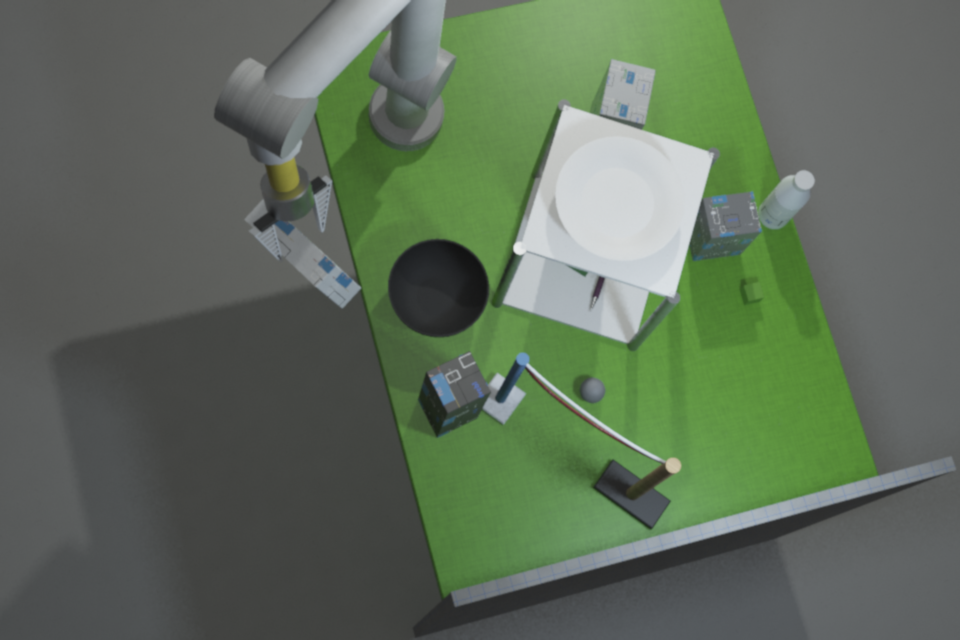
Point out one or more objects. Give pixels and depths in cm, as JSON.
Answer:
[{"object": "cube", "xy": [751, 293], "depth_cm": 232.7}, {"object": "bottle", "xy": [786, 200], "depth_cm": 227.6}]

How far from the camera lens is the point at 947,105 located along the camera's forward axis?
3170 mm

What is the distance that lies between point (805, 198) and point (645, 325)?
1.083ft

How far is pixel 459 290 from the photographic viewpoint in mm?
2302

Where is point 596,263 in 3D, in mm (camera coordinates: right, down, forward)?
(159, -77, 2043)

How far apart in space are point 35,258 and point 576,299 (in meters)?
1.163

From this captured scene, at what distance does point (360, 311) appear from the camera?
292.5cm

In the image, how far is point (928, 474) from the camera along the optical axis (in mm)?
2058

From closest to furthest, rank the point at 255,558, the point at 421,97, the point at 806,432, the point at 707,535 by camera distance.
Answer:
the point at 707,535, the point at 421,97, the point at 806,432, the point at 255,558

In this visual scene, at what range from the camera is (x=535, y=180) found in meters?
2.357

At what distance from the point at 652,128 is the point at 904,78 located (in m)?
1.009

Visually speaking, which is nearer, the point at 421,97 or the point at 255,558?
the point at 421,97

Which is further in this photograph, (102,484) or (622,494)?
(102,484)

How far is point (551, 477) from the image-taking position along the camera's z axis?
224.8 centimetres

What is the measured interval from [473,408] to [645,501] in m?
0.313

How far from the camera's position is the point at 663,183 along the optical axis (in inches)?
81.49

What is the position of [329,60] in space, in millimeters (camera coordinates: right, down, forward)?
(-184, -317, 1826)

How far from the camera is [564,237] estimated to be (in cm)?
204.8
